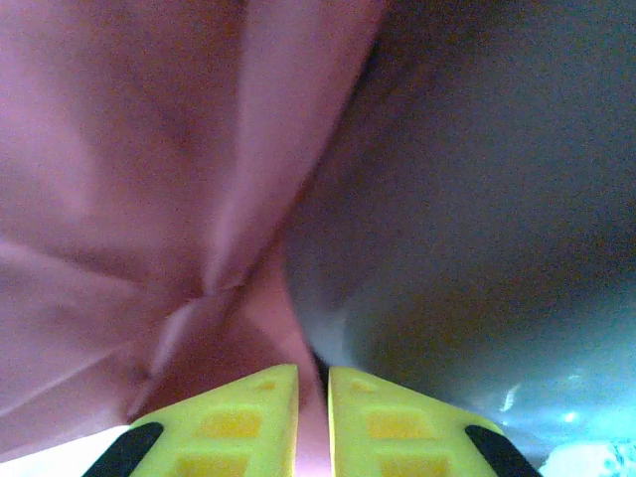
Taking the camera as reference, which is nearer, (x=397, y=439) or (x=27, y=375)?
(x=397, y=439)

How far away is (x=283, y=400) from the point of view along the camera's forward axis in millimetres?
73

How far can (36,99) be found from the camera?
110 mm

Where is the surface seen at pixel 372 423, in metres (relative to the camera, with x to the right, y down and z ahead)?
(0.011, 0.033, 0.070)

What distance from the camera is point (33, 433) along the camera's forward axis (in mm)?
140

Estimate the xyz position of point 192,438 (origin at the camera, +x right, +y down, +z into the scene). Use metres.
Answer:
(-0.019, 0.031, 0.061)

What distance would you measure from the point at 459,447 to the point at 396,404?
0.050ft

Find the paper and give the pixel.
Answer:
[149, 198]

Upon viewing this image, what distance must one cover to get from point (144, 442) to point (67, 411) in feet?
0.391

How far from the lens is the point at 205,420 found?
0.226ft

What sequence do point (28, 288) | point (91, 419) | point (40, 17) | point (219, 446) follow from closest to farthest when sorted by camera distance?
point (219, 446) < point (40, 17) < point (28, 288) < point (91, 419)

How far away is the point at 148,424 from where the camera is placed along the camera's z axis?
0.212 feet

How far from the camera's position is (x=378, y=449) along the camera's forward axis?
0.059 m

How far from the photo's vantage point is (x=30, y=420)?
0.139 metres

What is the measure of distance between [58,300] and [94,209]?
3.6 centimetres

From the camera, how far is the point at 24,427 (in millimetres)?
137

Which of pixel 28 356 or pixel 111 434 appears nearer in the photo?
pixel 28 356
